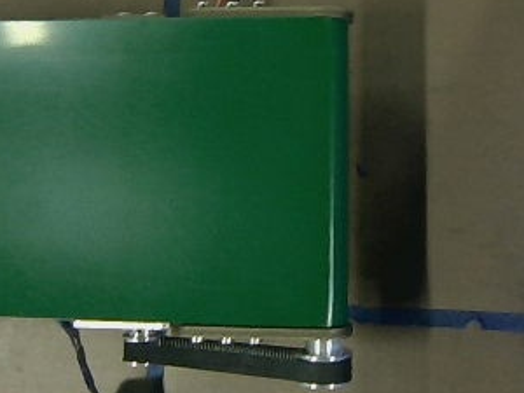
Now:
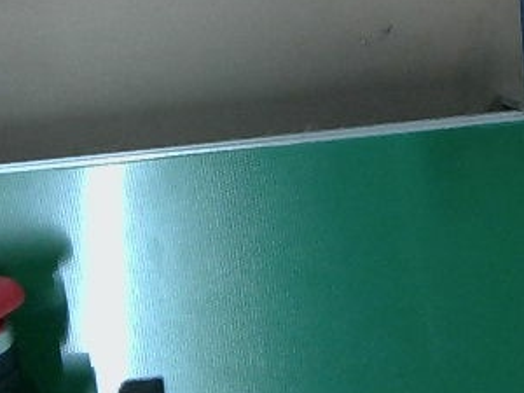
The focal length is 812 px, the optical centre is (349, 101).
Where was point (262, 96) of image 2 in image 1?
hidden
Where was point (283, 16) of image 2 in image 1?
out of view
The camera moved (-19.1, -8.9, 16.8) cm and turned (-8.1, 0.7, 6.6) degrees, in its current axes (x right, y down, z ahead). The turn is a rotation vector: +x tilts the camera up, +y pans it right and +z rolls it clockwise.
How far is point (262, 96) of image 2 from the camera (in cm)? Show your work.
In image 1: hidden, so can't triangulate
Depth by eye ≈ 31.2 cm
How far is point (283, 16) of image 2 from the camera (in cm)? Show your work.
In image 1: out of view, so can't triangulate
Depth by eye ≈ 31.0 cm
